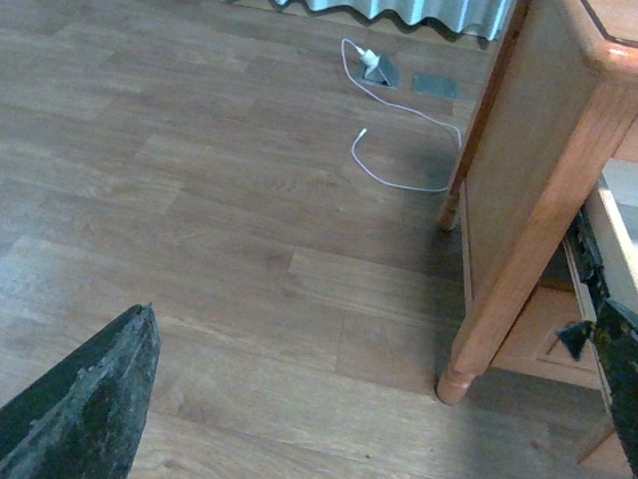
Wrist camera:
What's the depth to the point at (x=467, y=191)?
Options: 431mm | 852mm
852mm
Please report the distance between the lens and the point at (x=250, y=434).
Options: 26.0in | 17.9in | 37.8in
26.0in
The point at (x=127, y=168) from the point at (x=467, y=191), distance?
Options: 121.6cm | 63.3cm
63.3cm
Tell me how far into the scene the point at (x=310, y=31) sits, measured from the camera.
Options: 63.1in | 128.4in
63.1in
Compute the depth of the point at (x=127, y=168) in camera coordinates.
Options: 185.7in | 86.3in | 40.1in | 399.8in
40.1in
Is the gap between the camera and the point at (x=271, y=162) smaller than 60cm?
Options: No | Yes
No
